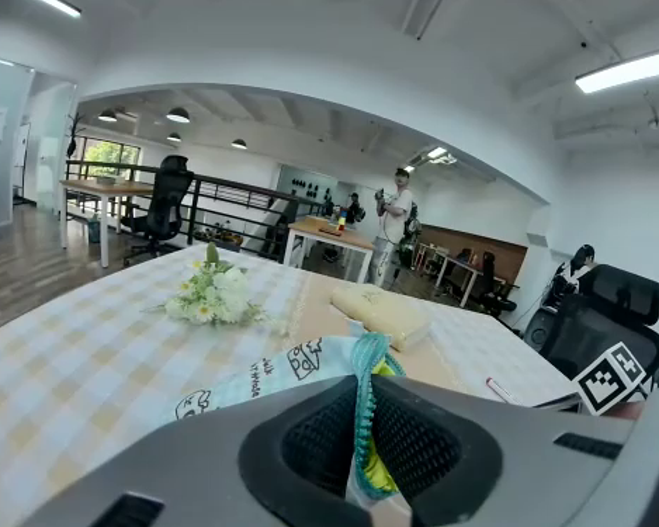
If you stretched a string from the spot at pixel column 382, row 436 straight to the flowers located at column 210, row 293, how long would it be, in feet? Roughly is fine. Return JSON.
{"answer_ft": 1}

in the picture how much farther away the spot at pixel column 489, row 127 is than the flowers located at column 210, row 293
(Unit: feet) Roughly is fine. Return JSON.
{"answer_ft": 6}

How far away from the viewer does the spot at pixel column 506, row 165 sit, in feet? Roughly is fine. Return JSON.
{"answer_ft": 8}

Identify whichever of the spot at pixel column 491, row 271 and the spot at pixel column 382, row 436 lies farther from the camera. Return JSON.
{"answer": "spot at pixel column 491, row 271"}

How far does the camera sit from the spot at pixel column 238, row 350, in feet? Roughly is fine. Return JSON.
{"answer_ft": 1}

